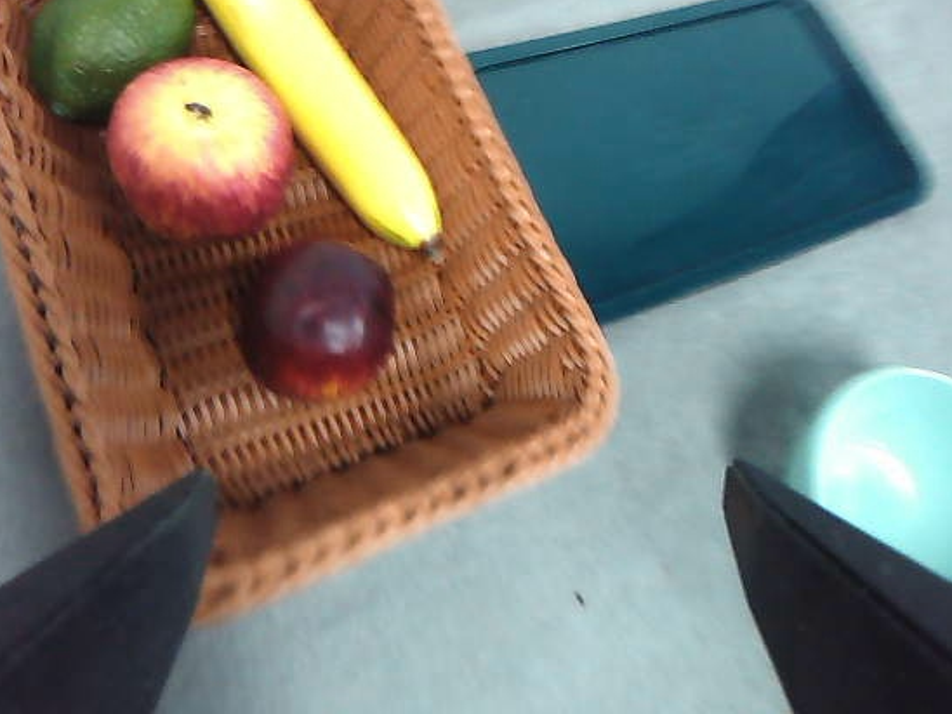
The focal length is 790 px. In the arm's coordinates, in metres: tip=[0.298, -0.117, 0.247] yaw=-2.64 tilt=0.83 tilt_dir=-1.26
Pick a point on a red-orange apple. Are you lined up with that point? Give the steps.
Red-orange apple: pixel (202, 145)
Going straight down, the gripper lands at: (369, 611)
Gap right in the picture ≈ -0.075 m
Gap up in the picture ≈ 0.152 m
Picture right, in the arm's axes = (cos(yaw), sin(yaw)) = (cos(-2.64), sin(-2.64)) = (-0.877, -0.481)
Picture up, in the arm's axes = (-sin(yaw), cos(yaw)) = (0.481, -0.877)
Move = gap right · picture right + gap up · picture up = -0.075 · (-0.877, -0.481) + 0.152 · (0.481, -0.877) = (0.139, -0.097) m
Goal = tip + move = (0.298, -0.117) + (0.139, -0.097) = (0.437, -0.214) m
Distance to move = √(0.139² + (-0.097)²) = 0.169 m
Lined up (within 0.02 m)? 0.169 ≥ 0.02, so no
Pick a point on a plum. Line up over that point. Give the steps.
Plum: pixel (318, 320)
Going straight down, the gripper lands at: (369, 611)
Gap right in the picture ≈ -0.029 m
Gap up in the picture ≈ 0.091 m
Picture right, in the arm's axes = (cos(yaw), sin(yaw)) = (cos(-2.64), sin(-2.64)) = (-0.877, -0.481)
Picture up, in the arm's axes = (-sin(yaw), cos(yaw)) = (0.481, -0.877)
Move = gap right · picture right + gap up · picture up = -0.029 · (-0.877, -0.481) + 0.091 · (0.481, -0.877) = (0.069, -0.066) m
Goal = tip + move = (0.298, -0.117) + (0.069, -0.066) = (0.367, -0.183) m
Distance to move = √(0.069² + (-0.066)²) = 0.095 m
Lined up before moving (within 0.02 m)? 0.095 ≥ 0.02, so no
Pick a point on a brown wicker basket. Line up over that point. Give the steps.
Brown wicker basket: pixel (9, 228)
Going straight down, the gripper lands at: (369, 611)
Gap right in the picture ≈ -0.138 m
Gap up in the picture ≈ 0.119 m
Picture right, in the arm's axes = (cos(yaw), sin(yaw)) = (cos(-2.64), sin(-2.64)) = (-0.877, -0.481)
Picture up, in the arm's axes = (-sin(yaw), cos(yaw)) = (0.481, -0.877)
Move = gap right · picture right + gap up · picture up = -0.138 · (-0.877, -0.481) + 0.119 · (0.481, -0.877) = (0.178, -0.038) m
Goal = tip + move = (0.298, -0.117) + (0.178, -0.038) = (0.476, -0.155) m
Distance to move = √(0.178² + (-0.038)²) = 0.182 m
Lined up before moving (within 0.02 m)? 0.182 ≥ 0.02, so no
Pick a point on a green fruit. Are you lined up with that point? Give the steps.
Green fruit: pixel (110, 26)
Going straight down, the gripper lands at: (369, 611)
Gap right in the picture ≈ -0.118 m
Gap up in the picture ≈ 0.207 m
Picture right, in the arm's axes = (cos(yaw), sin(yaw)) = (cos(-2.64), sin(-2.64)) = (-0.877, -0.481)
Picture up, in the arm's axes = (-sin(yaw), cos(yaw)) = (0.481, -0.877)
Move = gap right · picture right + gap up · picture up = -0.118 · (-0.877, -0.481) + 0.207 · (0.481, -0.877) = (0.203, -0.125) m
Goal = tip + move = (0.298, -0.117) + (0.203, -0.125) = (0.501, -0.242) m
Distance to move = √(0.203² + (-0.125)²) = 0.238 m
Lined up (within 0.02 m)? 0.238 ≥ 0.02, so no
